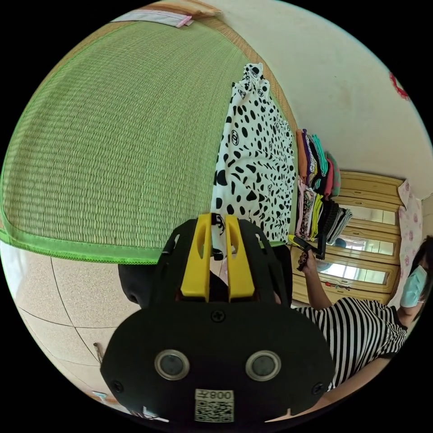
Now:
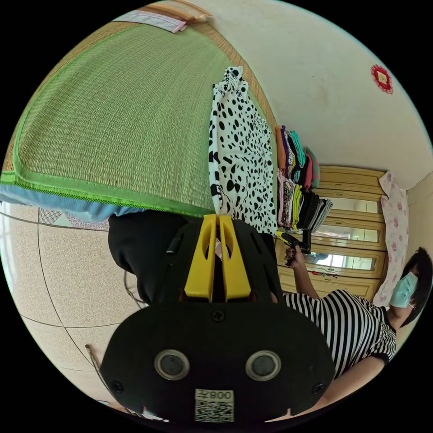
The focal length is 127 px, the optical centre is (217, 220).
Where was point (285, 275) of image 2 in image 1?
[298, 284]
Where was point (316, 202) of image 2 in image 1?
[335, 212]
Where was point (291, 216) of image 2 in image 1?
[310, 228]
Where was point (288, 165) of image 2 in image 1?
[309, 173]
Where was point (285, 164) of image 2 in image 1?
[306, 172]
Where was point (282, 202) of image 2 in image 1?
[301, 213]
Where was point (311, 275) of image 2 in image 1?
[325, 286]
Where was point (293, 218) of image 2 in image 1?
[312, 230]
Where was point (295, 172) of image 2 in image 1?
[316, 180]
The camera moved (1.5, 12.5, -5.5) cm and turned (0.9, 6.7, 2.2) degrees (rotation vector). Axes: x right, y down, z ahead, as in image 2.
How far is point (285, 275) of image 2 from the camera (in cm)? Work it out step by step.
Match in image 1: (298, 284)
Lens distortion: too large to triangulate
Depth by eye ~ 243.3 cm
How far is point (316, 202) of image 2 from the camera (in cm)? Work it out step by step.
Match in image 1: (335, 212)
Lens distortion: too large to triangulate
Depth by eye ~ 180.4 cm
